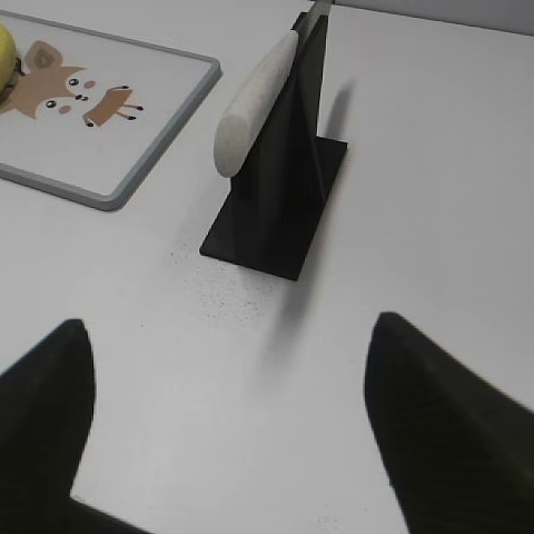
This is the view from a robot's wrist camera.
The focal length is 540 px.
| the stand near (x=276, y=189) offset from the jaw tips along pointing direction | 26.4 cm |
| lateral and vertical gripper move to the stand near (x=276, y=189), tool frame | 3.6 cm right / 4.9 cm down |
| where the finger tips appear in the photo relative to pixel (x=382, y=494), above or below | above |
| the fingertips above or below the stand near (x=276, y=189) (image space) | below |
